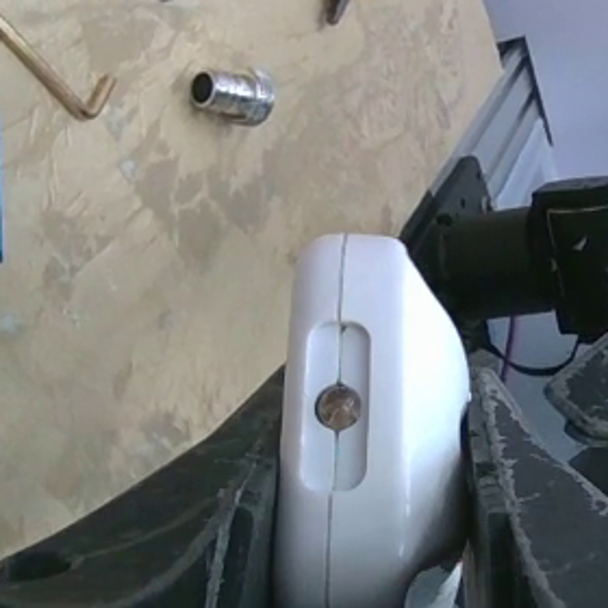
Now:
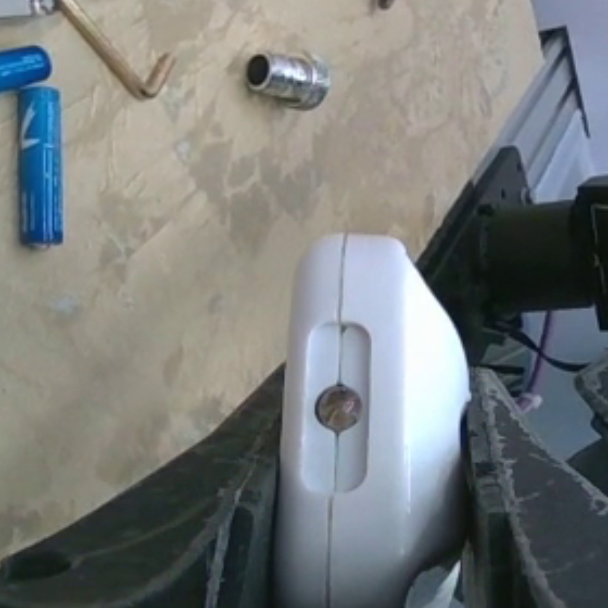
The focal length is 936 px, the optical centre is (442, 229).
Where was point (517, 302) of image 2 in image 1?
[480, 310]
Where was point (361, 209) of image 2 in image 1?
[314, 221]
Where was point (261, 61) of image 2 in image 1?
[205, 79]
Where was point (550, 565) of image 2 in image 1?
on the gripper
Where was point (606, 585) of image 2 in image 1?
on the gripper
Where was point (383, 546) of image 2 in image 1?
moved
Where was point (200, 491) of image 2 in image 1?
on the gripper
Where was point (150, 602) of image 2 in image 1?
on the gripper
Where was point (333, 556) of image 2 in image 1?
moved
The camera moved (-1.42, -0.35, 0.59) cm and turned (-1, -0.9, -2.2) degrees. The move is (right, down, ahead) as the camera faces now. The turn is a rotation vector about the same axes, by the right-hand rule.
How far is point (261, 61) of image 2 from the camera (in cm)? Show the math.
In image 1: (205, 79)
Lens distortion: small
With the camera's turn undone = (205, 79) rotated by (1, 0.9, 2.2) degrees = (226, 54)
Shift in x = 226 - 261 = -35 px
Pixels from centre = 226 - 442 = -216 px
Depth = (focal length × move right - pixels from centre × move ahead) / shift = (936 × (-1.42) - (-216) × 0.59) / (-35) = (-1329.12 - (-127.44)) / (-35) = -1201.68 / (-35) = 34.3 cm
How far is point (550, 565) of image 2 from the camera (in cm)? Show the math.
In image 1: it moves with the camera, so can't triangulate
Depth by eye ≈ 7.5 cm
